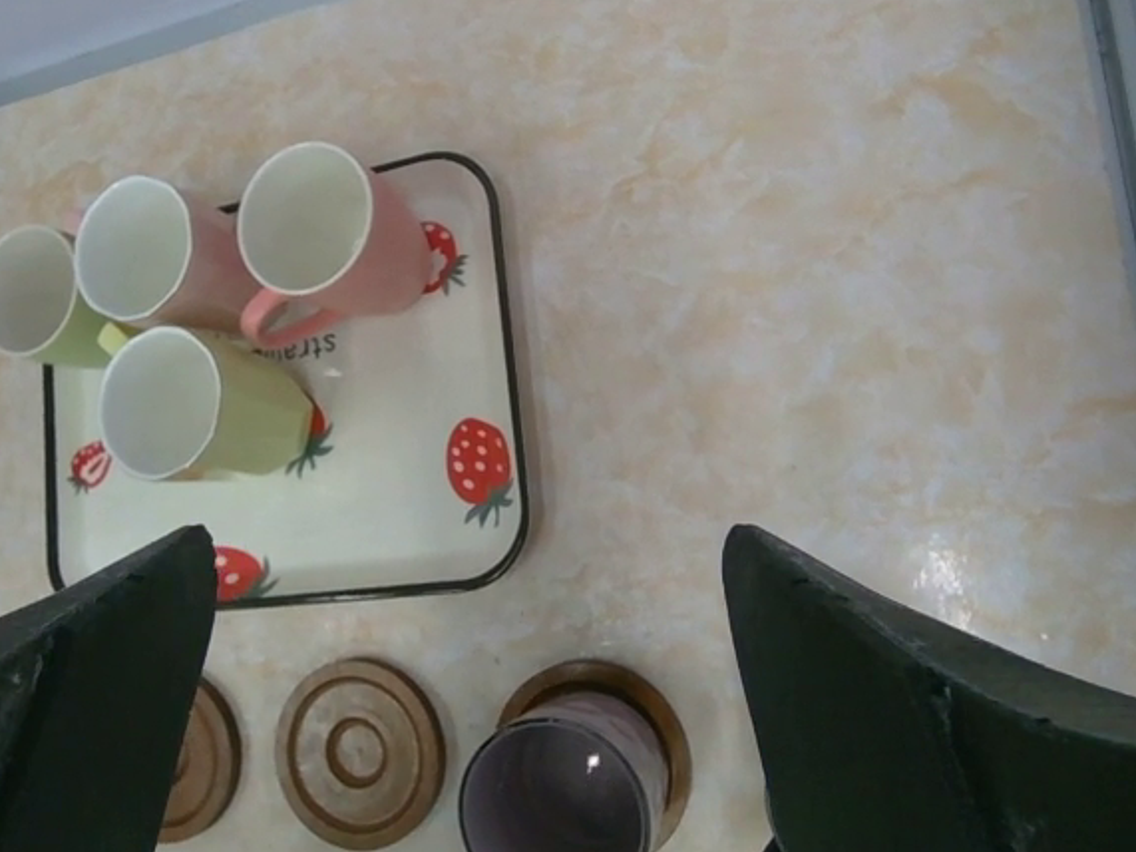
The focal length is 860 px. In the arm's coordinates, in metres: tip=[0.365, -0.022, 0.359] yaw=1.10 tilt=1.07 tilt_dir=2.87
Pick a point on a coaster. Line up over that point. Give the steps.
Coaster: at (359, 737)
Going straight down, the gripper lands at: (692, 555)
Gap right in the image ≈ -0.201 m
Gap up in the image ≈ -0.108 m
Image right, in the arm's axes = (cos(yaw), sin(yaw)) = (cos(1.10), sin(1.10)) = (0.454, 0.891)
Image up, in the arm's axes = (-sin(yaw), cos(yaw)) = (-0.891, 0.454)
Move = gap right * image right + gap up * image up = -0.201 * (0.454, 0.891) + (-0.108) * (-0.891, 0.454) = (0.005, -0.228) m
Goal = tip + move = (0.365, -0.022) + (0.005, -0.228) = (0.370, -0.250) m
Distance to move = sqrt(0.005^2 + (-0.228)^2) = 0.228 m
Lined up before moving (within 0.02 m)? 0.228 >= 0.02, so no
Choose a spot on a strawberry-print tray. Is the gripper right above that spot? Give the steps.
Strawberry-print tray: at (388, 518)
Going straight down, the gripper lands at: (692, 555)
Gap right in the image ≈ -0.183 m
Gap up in the image ≈ 0.024 m
Image right, in the arm's axes = (cos(yaw), sin(yaw)) = (cos(1.10), sin(1.10)) = (0.454, 0.891)
Image up, in the arm's axes = (-sin(yaw), cos(yaw)) = (-0.891, 0.454)
Move = gap right * image right + gap up * image up = -0.183 * (0.454, 0.891) + 0.024 * (-0.891, 0.454) = (-0.104, -0.152) m
Goal = tip + move = (0.365, -0.022) + (-0.104, -0.152) = (0.261, -0.174) m
Distance to move = sqrt((-0.104)^2 + (-0.152)^2) = 0.184 m
Lined up (within 0.02 m)? 0.184 >= 0.02, so no
